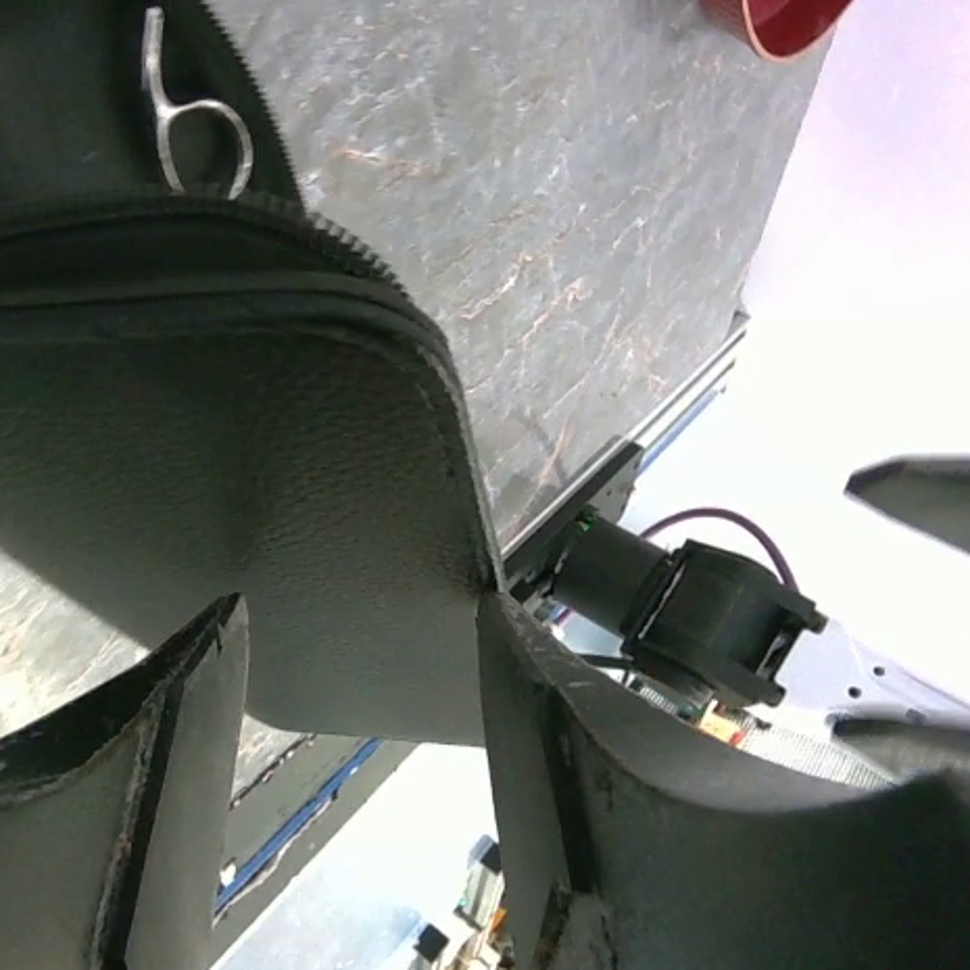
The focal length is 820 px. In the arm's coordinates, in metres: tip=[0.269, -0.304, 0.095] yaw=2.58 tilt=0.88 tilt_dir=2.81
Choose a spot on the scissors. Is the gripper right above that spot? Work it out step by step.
Scissors: pixel (153, 46)
Spot straight below the gripper: (293, 563)
Gap right in the image: about 0.029 m (measured parallel to the ground, though from here the point appears left of the landing spot)
Gap up in the image: about 0.078 m
Image right, in the arm's axes = (cos(yaw), sin(yaw)) = (cos(2.58), sin(2.58)) = (-0.846, 0.533)
Image up, in the arm's axes = (-sin(yaw), cos(yaw)) = (-0.533, -0.846)
Move = gap right * image right + gap up * image up = 0.029 * (-0.846, 0.533) + 0.078 * (-0.533, -0.846) = (-0.066, -0.051) m
Goal = tip + move = (0.269, -0.304) + (-0.066, -0.051) = (0.203, -0.355) m
Distance to move = sqrt((-0.066)^2 + (-0.051)^2) = 0.083 m
Lined up (within 0.02 m)? 0.083 >= 0.02, so no
